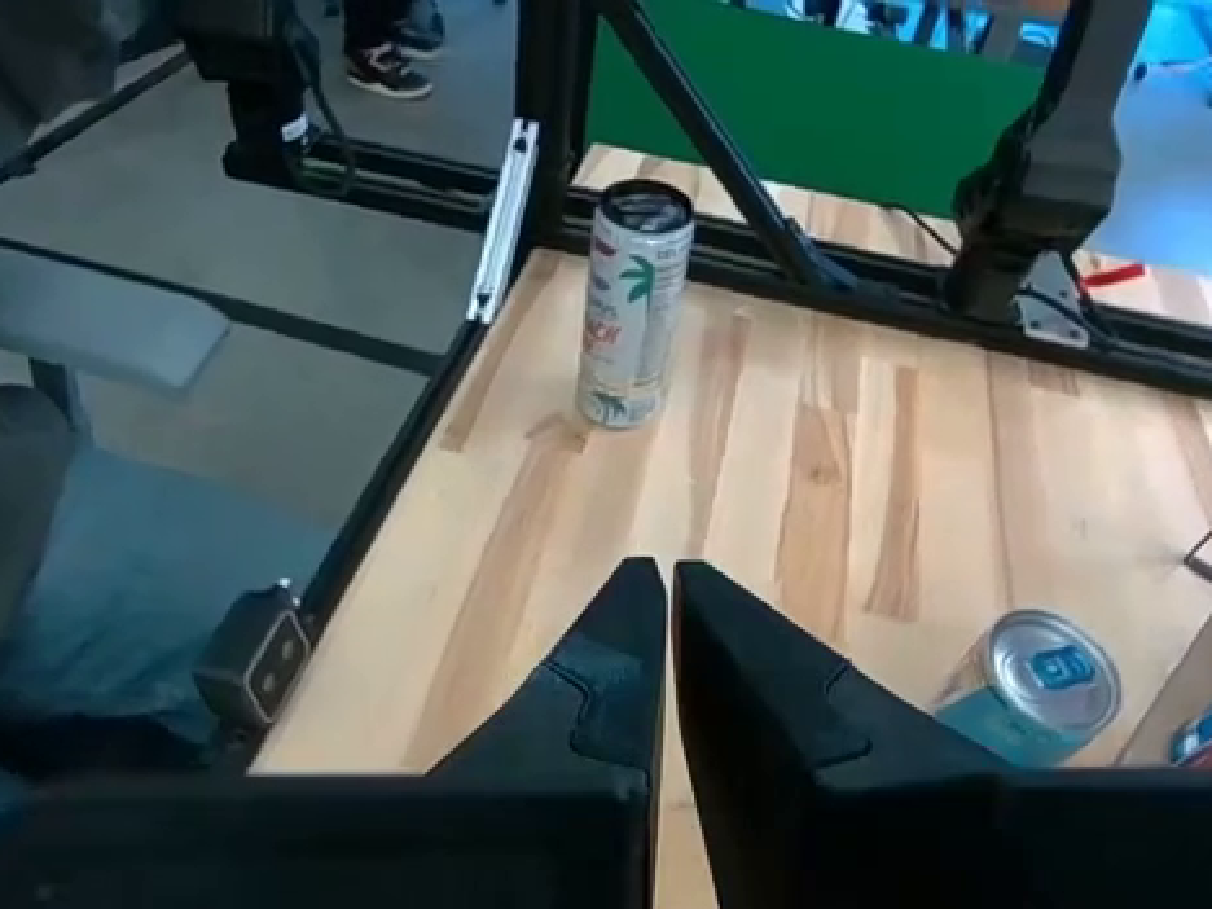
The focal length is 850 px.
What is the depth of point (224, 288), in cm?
196.1
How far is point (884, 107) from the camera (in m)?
1.439
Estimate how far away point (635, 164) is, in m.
0.809
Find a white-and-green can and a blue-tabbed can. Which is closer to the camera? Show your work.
White-and-green can: at (646, 211), depth ≈ 47.2 cm
Blue-tabbed can: at (1032, 695), depth ≈ 31.4 cm
Depths: 31.4 < 47.2
Closer to the camera: blue-tabbed can
